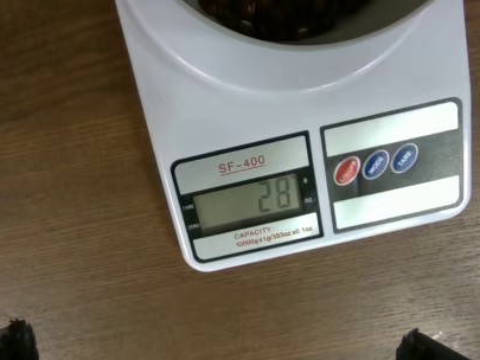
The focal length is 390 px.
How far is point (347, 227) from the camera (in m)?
0.200
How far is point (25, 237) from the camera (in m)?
0.216
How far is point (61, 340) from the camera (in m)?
0.229
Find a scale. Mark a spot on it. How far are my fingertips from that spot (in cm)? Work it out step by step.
Where the fingertips would meet: at (220, 350), depth ≈ 9.5 cm
Scale: at (311, 129), depth ≈ 18.3 cm
Forward = object depth - fingertip depth = 18.3 - 9.5 = 8.8 cm
Right of the fingertips ≈ 4.2 cm
Down from the fingertips ≈ -7.4 cm
Distance = √(forward² + right² + down²) = √(8.8² + 4.2² + (-7.4)²) = 12.2 cm
